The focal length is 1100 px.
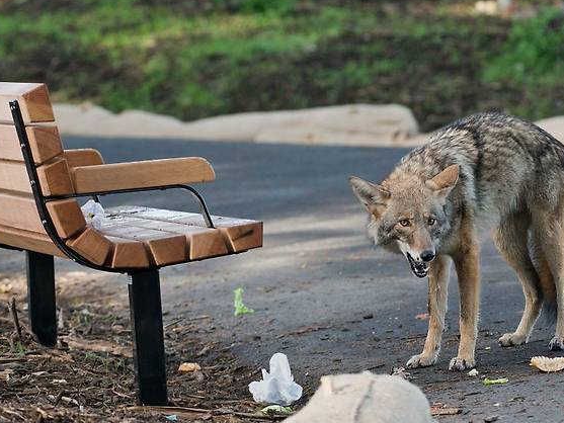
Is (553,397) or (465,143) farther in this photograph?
(465,143)

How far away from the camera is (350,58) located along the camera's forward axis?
20.8 meters

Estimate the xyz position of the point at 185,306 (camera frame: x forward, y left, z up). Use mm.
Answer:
(7953, 697, -686)

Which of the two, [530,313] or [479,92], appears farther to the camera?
[479,92]

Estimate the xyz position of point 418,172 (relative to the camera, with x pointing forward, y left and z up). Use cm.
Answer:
(659, -82, 23)

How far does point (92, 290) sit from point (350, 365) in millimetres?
2992

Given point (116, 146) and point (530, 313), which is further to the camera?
point (116, 146)

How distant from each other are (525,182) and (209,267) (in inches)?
130

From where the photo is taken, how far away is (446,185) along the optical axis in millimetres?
6211

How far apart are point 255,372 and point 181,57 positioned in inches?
629

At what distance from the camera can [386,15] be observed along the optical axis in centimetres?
2389

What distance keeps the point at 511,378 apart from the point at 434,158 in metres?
1.51

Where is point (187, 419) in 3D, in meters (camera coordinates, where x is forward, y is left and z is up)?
(5.15, 0.44, -0.98)

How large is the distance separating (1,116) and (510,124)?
3213 millimetres

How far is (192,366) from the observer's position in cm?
642

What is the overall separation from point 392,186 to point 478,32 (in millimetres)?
15847

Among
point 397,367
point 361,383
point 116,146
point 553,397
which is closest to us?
point 361,383

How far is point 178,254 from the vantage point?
5.27 metres

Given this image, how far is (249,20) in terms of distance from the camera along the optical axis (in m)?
24.0

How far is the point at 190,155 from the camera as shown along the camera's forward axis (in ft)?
47.5

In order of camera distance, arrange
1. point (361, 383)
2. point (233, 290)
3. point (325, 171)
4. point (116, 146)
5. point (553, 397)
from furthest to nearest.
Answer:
point (116, 146)
point (325, 171)
point (233, 290)
point (553, 397)
point (361, 383)

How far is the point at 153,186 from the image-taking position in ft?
17.4

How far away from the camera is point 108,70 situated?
21431mm
